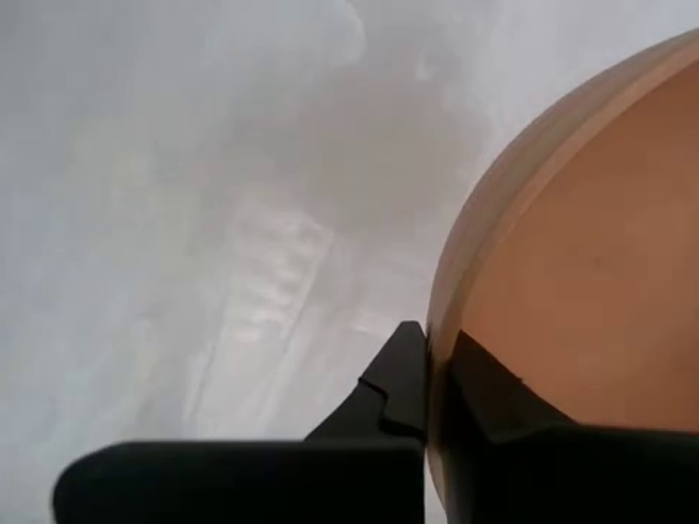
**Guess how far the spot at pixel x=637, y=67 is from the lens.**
Around 7.8 cm.

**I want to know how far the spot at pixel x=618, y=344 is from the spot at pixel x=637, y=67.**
Around 7.9 cm.

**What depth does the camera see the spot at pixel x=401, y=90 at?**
Around 20.9 cm.

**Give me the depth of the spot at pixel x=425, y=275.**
Around 24.3 cm.

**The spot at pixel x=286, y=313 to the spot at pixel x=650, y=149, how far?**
Around 17.1 cm.

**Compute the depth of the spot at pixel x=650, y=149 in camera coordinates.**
Around 10.5 cm.

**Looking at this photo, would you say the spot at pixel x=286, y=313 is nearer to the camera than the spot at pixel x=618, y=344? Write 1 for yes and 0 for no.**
0

